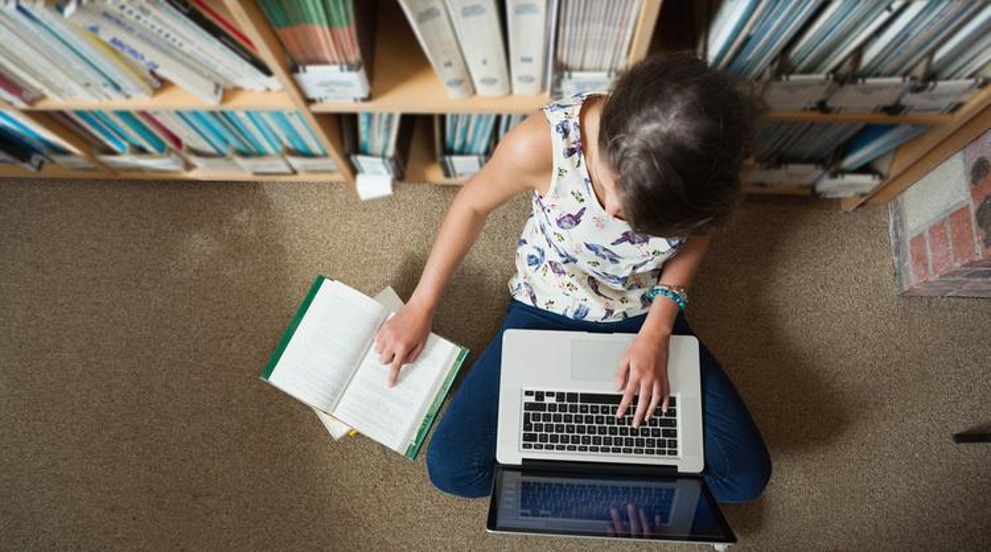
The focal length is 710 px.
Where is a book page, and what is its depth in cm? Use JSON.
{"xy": [328, 345], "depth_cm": 136.5}
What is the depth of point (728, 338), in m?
1.61
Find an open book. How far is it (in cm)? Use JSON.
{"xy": [357, 371], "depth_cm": 136.5}
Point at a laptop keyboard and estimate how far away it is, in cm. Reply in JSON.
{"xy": [595, 425], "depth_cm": 126.1}
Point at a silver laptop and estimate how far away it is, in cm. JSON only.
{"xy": [597, 447], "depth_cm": 125.1}
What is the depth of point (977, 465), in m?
1.52
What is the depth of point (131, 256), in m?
1.69
